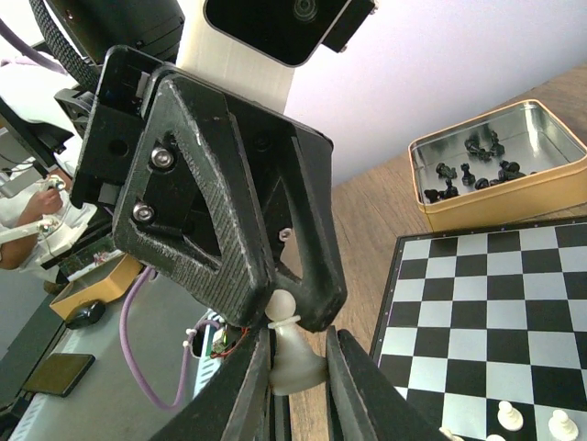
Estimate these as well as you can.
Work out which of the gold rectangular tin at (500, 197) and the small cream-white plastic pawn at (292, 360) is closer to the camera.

small cream-white plastic pawn

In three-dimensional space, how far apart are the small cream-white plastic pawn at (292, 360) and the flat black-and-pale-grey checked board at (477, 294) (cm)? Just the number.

33.0

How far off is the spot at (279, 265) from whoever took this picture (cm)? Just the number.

12.7

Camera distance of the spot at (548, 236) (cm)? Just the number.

36.4

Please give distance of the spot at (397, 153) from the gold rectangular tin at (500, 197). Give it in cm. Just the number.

35.7

